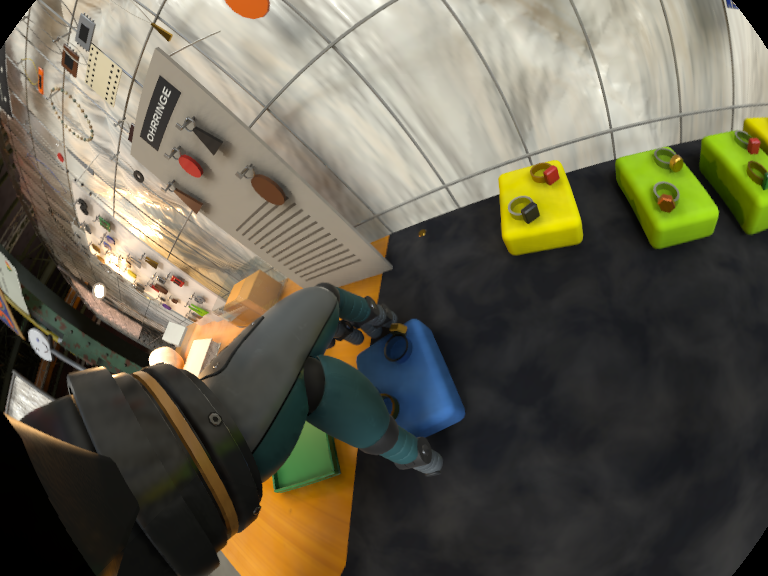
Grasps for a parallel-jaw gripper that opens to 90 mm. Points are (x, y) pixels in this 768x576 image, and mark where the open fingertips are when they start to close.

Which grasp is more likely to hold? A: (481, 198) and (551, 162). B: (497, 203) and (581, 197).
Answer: B

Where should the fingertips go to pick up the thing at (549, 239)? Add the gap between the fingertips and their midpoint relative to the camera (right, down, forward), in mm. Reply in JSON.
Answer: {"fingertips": [[494, 218], [585, 198]], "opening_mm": 86, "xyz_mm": [133, -69, 201]}

